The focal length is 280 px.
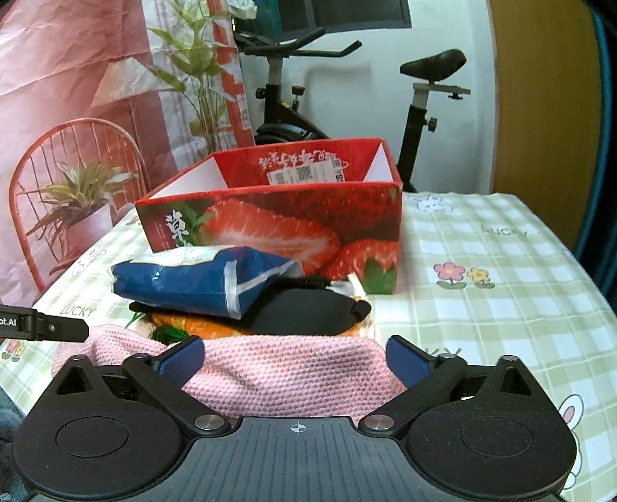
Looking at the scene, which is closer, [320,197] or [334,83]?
[320,197]

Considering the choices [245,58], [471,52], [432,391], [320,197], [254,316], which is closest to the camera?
[432,391]

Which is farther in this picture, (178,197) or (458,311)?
(178,197)

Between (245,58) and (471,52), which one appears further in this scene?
(245,58)

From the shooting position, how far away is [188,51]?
0.695 m

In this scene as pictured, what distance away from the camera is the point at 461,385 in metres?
0.073

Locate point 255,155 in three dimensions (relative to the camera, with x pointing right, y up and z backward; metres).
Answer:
(-0.068, 0.200, -0.473)

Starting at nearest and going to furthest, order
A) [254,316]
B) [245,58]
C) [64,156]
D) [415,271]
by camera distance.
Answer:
1. [254,316]
2. [415,271]
3. [64,156]
4. [245,58]

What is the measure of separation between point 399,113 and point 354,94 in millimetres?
228

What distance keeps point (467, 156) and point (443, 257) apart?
40.34 inches

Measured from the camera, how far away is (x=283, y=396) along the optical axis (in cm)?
13.5

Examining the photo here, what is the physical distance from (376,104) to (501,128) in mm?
766

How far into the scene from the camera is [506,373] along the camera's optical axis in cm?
6.7

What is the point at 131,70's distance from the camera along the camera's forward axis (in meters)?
0.563

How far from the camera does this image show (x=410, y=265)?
0.348 metres

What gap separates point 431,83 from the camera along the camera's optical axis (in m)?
0.741

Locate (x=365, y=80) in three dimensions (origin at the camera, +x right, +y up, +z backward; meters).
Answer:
(0.323, 0.857, -1.075)

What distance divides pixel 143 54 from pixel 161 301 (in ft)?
2.653

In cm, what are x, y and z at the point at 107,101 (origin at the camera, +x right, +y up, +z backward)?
(-49.4, 44.4, -54.1)

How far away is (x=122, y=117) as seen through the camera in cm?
60.0

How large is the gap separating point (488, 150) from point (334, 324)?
101.5cm

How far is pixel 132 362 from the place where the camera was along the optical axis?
0.078 metres

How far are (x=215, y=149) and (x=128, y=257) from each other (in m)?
0.613
